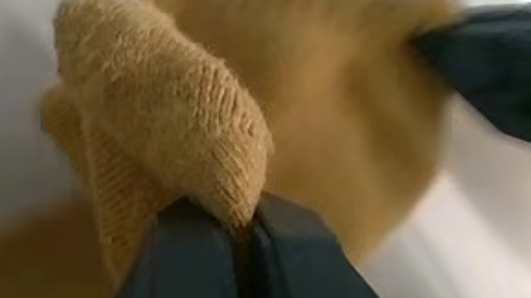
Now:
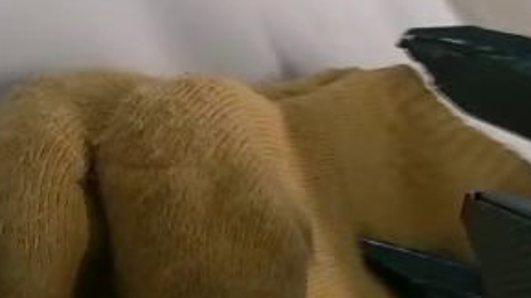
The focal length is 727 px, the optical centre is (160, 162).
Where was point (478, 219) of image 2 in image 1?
on the gripper
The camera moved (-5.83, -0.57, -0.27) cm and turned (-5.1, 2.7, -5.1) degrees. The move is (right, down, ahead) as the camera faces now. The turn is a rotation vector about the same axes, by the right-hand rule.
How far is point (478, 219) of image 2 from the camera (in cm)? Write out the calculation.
Match in image 1: it moves with the camera, so can't triangulate
Depth ≈ 10.1 cm
